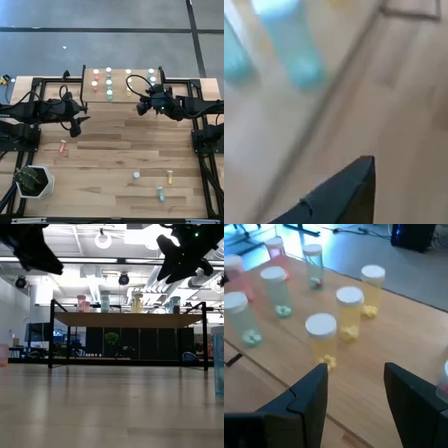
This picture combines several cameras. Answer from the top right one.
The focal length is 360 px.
(1) 130 millimetres — is the spot at pixel column 226, row 136 closer than that to the camera?
Solution: no
(2) Camera distance of the spot at pixel column 407, row 115?
Solution: 392 millimetres
(3) Could you estimate how far the spot at pixel column 402, row 118 is from the camera?
Solution: 391 millimetres
(4) In terms of distance from the camera, does the spot at pixel column 328, row 39 exceed the spot at pixel column 353, row 131?
Solution: no
(5) Can you tell how far the spot at pixel column 366, row 112 is from the camera?
Solution: 410 millimetres
(6) Work out how far the spot at pixel column 310, row 165 is from the camera's viewpoint.
Solution: 384 millimetres
